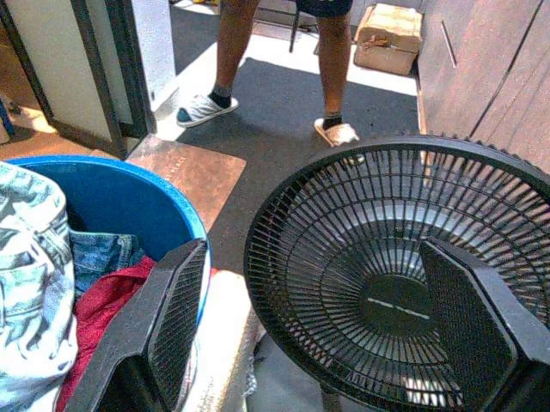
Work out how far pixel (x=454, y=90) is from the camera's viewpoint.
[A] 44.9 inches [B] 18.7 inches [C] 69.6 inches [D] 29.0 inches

[A]

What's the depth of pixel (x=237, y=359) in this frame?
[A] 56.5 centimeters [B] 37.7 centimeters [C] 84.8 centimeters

[A]

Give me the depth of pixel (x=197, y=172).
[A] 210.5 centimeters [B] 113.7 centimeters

[B]

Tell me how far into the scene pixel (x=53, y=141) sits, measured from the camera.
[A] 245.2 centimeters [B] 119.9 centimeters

[B]

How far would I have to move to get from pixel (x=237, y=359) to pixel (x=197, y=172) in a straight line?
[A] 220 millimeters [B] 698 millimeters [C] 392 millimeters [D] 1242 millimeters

[B]

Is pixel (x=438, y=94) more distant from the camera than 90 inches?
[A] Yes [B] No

[B]

